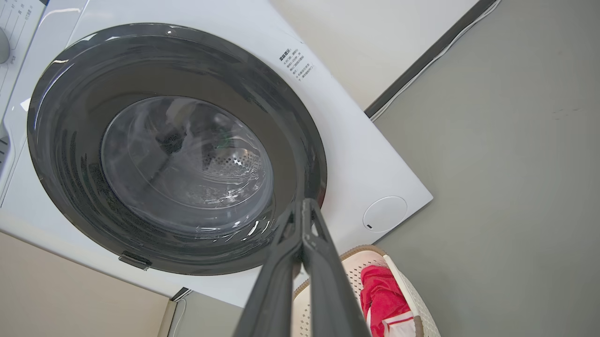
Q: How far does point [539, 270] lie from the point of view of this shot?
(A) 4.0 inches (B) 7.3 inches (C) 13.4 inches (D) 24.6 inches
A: C
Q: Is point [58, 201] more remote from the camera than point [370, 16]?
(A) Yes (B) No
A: B
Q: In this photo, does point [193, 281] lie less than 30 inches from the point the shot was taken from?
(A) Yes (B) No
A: A
